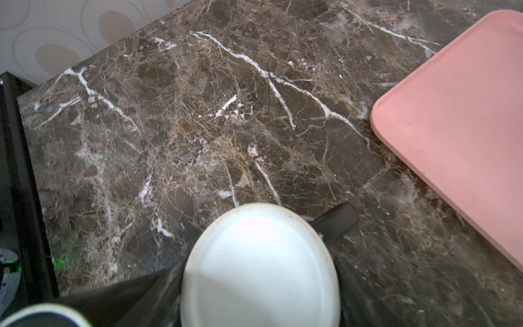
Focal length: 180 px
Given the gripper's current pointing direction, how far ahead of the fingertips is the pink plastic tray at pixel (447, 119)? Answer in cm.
14 centimeters ahead.

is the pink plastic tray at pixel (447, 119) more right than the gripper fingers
Yes

